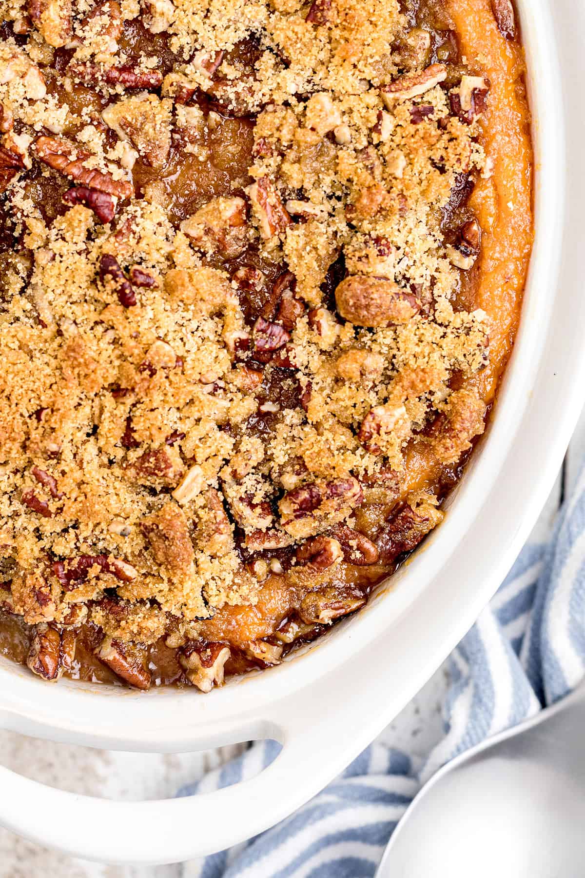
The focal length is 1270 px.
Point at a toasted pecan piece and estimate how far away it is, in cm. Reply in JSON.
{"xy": [76, 166], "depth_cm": 33.3}
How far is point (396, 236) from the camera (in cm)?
33.2
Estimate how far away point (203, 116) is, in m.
0.34
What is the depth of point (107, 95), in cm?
33.8
